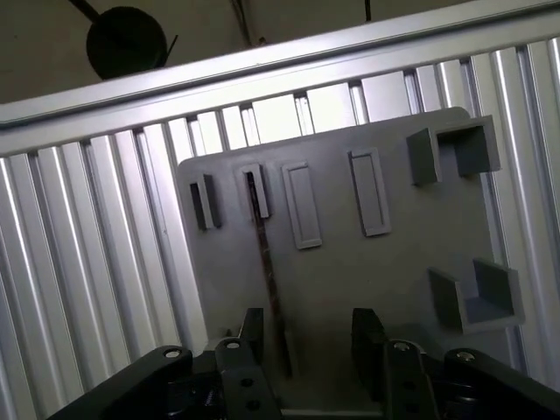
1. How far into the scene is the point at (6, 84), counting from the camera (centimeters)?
106.5 centimeters
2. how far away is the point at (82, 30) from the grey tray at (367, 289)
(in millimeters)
1209 millimeters
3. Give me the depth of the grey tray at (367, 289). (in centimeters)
24.1 centimeters
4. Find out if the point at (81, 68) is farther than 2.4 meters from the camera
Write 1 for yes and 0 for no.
0
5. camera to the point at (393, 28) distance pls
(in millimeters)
240 millimeters
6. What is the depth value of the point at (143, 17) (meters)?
1.013 meters
